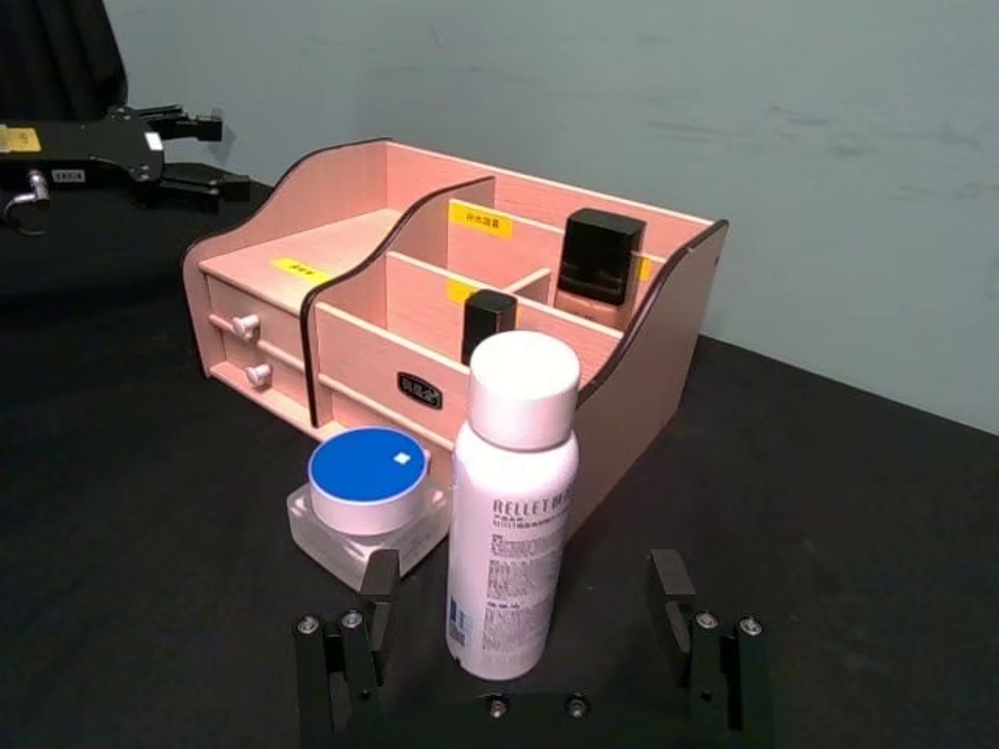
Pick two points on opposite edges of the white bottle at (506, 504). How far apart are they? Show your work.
Physical span ≈ 4.0 cm
Opposite edges: (454, 496), (568, 515)
Span in the image = sqrt((568 - 454)^2 + (515 - 496)^2) = 116 px
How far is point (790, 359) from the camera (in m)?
0.516
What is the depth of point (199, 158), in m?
0.901
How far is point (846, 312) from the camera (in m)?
0.476
